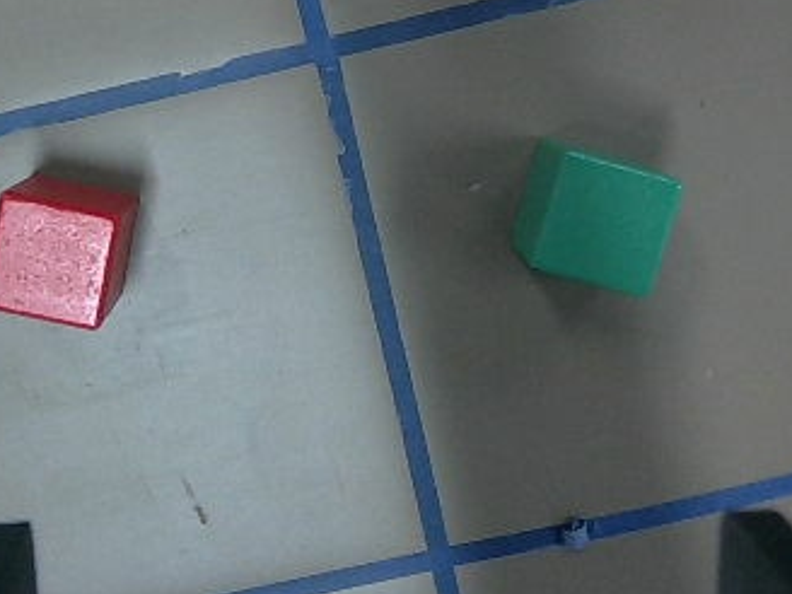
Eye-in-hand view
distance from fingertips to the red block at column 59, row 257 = 12 inches
